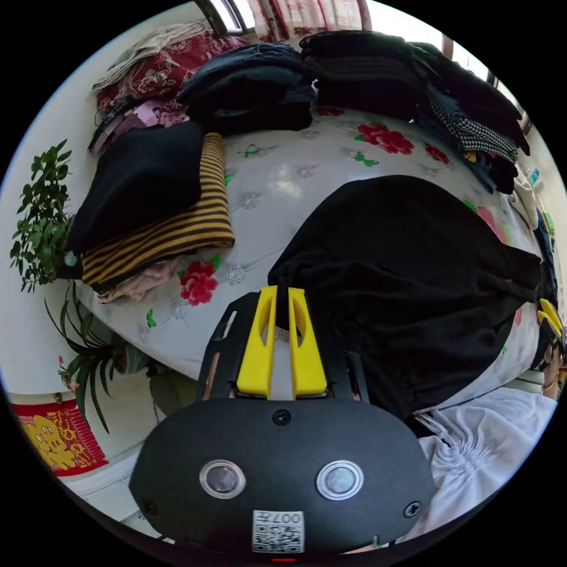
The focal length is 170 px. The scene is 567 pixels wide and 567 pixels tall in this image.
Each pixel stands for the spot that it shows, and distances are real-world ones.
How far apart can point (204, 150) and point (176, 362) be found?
0.43 m

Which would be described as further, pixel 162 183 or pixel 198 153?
pixel 198 153

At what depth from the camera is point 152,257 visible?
0.665ft

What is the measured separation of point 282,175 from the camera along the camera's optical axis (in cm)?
28.9

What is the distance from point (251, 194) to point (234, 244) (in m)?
0.11

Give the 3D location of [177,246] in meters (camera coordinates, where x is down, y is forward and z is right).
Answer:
(-0.062, 0.212, -0.164)

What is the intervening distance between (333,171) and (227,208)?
22.1 cm

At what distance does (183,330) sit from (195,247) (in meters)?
0.15

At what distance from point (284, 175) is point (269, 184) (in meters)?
0.04

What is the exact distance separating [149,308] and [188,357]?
0.458ft

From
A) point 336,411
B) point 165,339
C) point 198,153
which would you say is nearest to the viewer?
point 336,411

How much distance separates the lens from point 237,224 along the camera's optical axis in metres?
0.28

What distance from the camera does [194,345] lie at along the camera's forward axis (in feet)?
0.82

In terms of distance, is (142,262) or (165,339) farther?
(165,339)

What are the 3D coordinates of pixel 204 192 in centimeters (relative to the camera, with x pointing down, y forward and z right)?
(-16.1, 23.2, -13.9)

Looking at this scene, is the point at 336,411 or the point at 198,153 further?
the point at 198,153

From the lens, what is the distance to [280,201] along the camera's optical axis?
27.8 centimetres

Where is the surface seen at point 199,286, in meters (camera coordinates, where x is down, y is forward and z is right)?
(-0.004, 0.270, -0.154)

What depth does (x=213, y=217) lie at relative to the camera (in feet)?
0.77

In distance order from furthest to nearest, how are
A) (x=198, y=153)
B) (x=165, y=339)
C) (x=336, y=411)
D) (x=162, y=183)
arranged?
(x=165, y=339), (x=198, y=153), (x=162, y=183), (x=336, y=411)

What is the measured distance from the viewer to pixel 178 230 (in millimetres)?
212

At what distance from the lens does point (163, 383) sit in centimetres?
74.5

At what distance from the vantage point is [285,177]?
0.940ft
